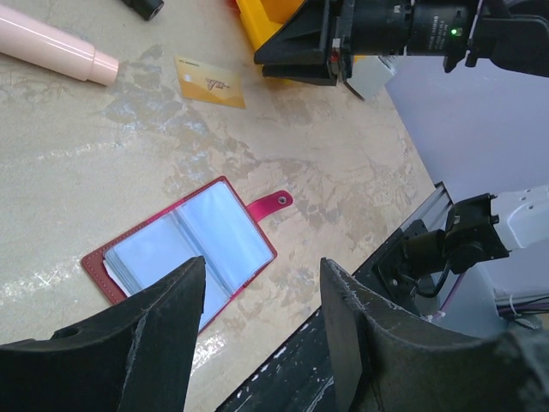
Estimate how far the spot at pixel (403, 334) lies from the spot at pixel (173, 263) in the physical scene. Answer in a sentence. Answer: That's roughly 237 millimeters.
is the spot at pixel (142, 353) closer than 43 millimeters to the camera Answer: Nope.
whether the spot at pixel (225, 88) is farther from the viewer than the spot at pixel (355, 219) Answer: Nope.
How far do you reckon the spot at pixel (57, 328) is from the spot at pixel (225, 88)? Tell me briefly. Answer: Around 298 millimeters, point to point.
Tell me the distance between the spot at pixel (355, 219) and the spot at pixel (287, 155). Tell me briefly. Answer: 143 millimeters or so.
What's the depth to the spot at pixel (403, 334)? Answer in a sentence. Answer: It's 68 millimeters away.
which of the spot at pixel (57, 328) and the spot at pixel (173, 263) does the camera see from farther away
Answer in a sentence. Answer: My answer is the spot at pixel (173, 263).
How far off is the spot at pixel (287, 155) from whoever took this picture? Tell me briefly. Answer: Looks like 436 millimeters.
